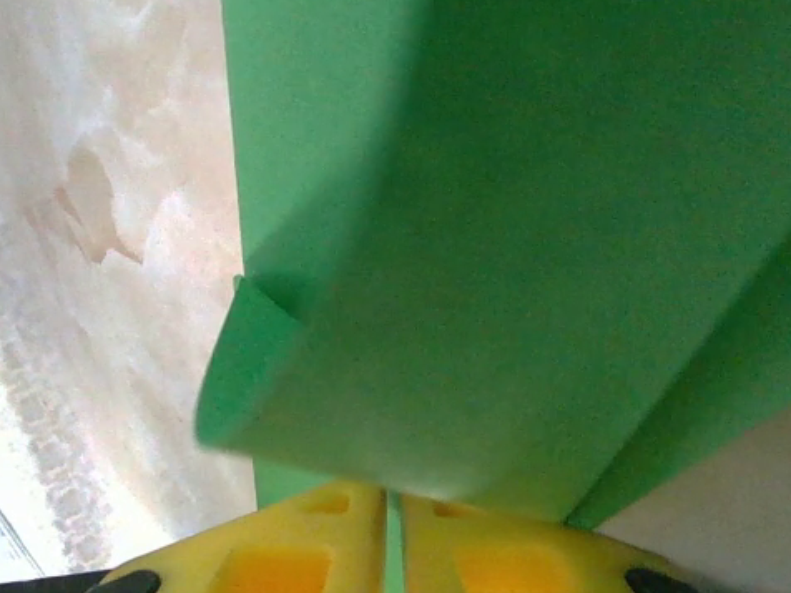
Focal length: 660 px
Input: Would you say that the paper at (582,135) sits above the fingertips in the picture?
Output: yep
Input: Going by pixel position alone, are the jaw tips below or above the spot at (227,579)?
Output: above
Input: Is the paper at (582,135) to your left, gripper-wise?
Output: nope
